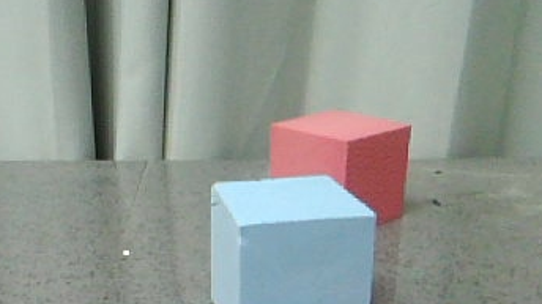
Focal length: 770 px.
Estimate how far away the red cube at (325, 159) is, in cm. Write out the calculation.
Actual span ≈ 8.6 cm
Opposite edges: (270, 149), (406, 175)
Span in pixels = sqrt((406 - 270)^2 + (175 - 149)^2) = 138 px
Depth = focal length * actual span / span in pixels = 770 * 8.6 / 138 = 48.0 cm
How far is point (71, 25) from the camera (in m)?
0.608
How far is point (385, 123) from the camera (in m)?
0.482
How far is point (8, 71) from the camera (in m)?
0.631
